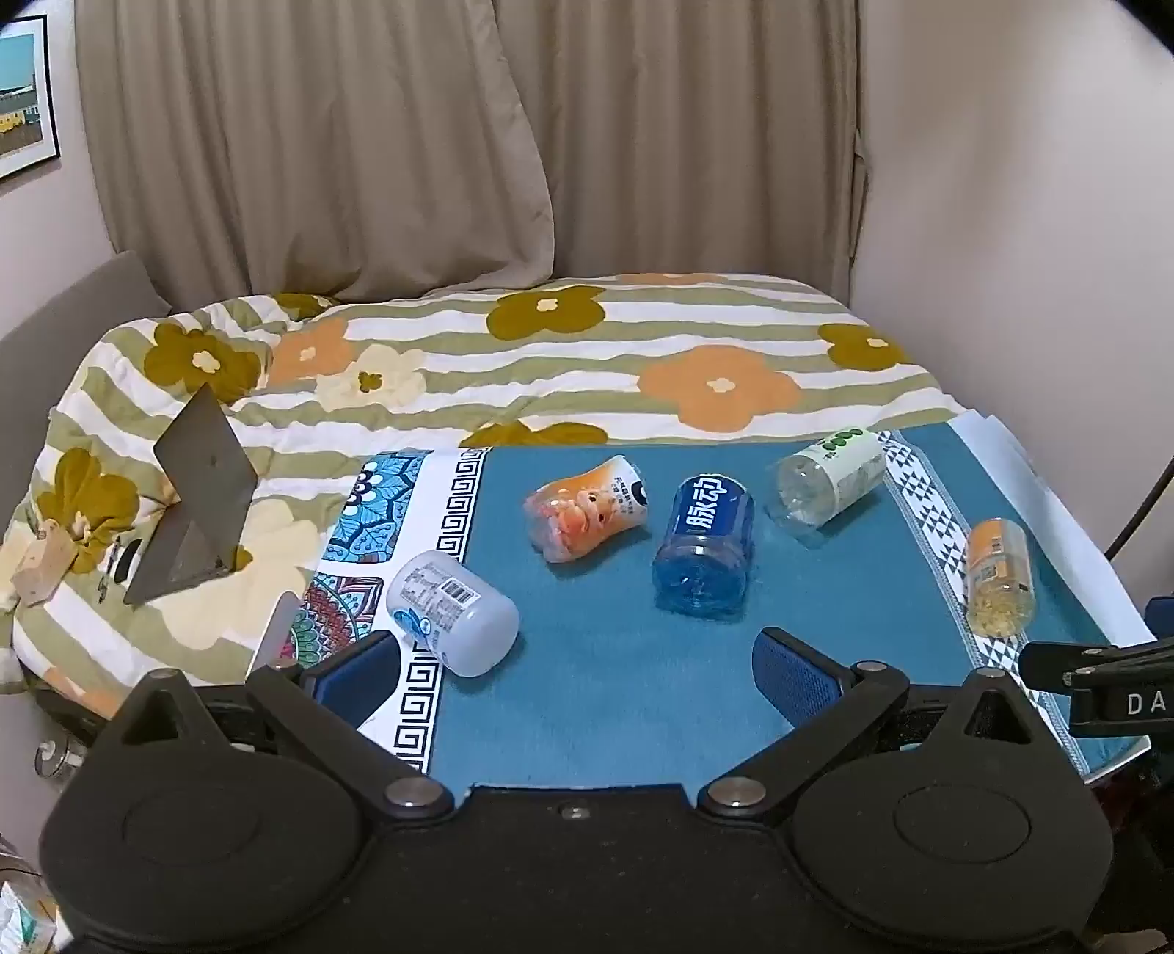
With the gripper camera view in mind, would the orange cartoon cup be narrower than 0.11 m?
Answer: Yes.
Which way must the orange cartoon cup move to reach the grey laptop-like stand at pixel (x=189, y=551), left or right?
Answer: Left.
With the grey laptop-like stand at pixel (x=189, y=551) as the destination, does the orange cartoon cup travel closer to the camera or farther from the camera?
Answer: Farther.
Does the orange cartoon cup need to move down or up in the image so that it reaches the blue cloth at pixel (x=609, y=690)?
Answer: Down.
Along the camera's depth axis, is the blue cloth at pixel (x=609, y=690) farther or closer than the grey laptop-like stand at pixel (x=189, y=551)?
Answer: Closer.
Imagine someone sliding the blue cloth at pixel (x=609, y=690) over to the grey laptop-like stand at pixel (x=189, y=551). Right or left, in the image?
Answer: Left.
